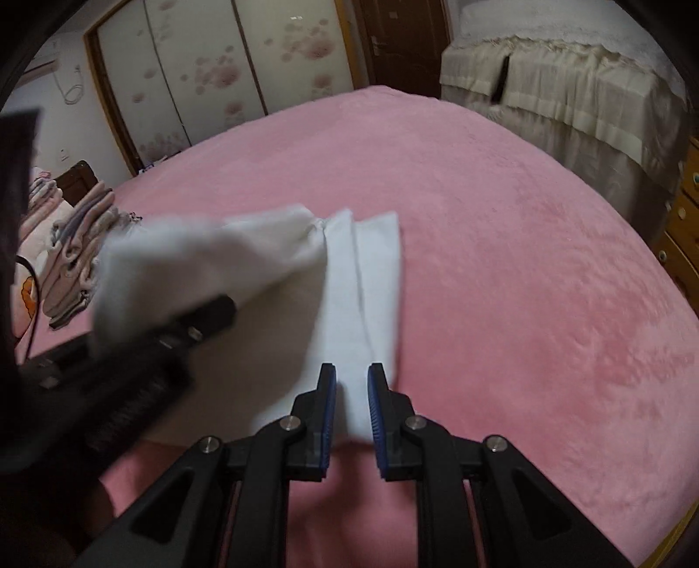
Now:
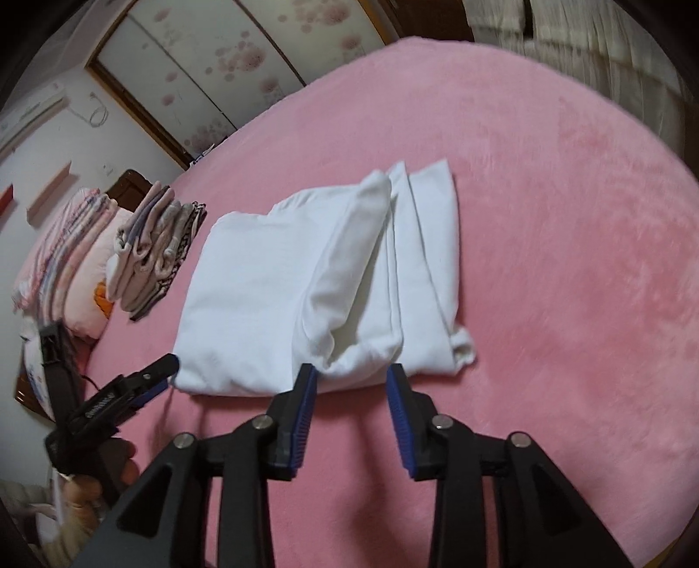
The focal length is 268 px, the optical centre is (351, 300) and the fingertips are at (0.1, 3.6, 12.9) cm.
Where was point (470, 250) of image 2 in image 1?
[412, 310]
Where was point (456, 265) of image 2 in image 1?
[396, 325]
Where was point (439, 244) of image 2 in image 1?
[379, 300]
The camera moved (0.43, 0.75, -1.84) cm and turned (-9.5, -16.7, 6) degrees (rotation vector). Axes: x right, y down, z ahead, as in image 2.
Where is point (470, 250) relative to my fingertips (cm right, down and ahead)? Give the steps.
Match in image 1: (412, 310)
Lens distortion: too large to triangulate
Estimated depth ≈ 16.8 cm
Right of the camera ≈ 8.1 cm
Down from the camera ≈ -3.5 cm
From the fingertips = (right, down, depth) - fingertips = (8.1, -3.5, 16.8) - (0.1, 3.6, 12.9) = (8.0, -7.1, 3.9) cm
Would closing now pinch that exact spot? no
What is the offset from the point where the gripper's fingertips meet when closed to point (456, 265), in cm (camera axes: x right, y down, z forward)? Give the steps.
Match in image 1: (396, 325)
Lens distortion: too large to triangulate
Estimated depth ≈ 15.8 cm
Right of the camera ≈ 6.6 cm
Down from the camera ≈ -2.2 cm
From the fingertips = (right, down, depth) - fingertips = (6.6, -2.2, 15.8) - (0.1, 3.6, 12.9) = (6.5, -5.8, 2.9) cm
Would closing now pinch that exact spot? no
